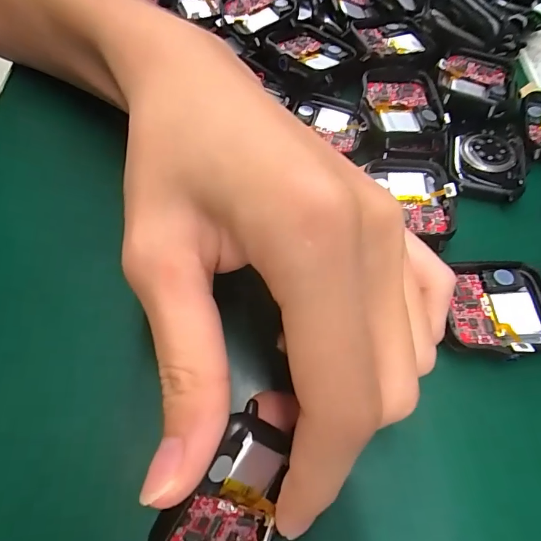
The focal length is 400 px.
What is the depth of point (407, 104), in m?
0.193
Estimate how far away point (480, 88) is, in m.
0.203
